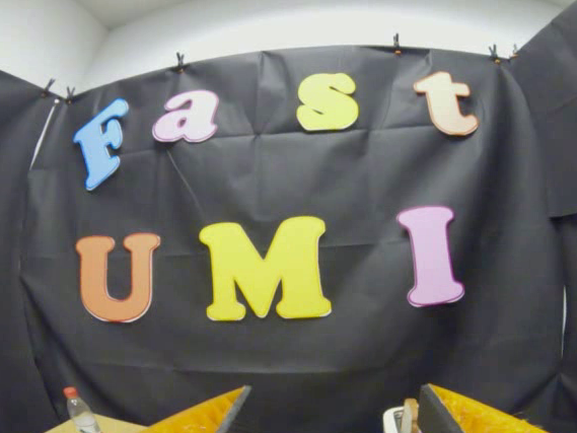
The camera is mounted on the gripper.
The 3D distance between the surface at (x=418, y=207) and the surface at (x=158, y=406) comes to 1.017 meters.
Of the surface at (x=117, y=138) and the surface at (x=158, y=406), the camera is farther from the surface at (x=117, y=138).
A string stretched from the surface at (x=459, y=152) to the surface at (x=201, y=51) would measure 1.065 meters.
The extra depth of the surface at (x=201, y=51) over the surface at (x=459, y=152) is 0.241 meters.
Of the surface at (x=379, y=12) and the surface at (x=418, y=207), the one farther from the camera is the surface at (x=379, y=12).
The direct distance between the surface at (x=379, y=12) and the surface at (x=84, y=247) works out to 1.551 meters.
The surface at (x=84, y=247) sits 0.904 meters from the camera.
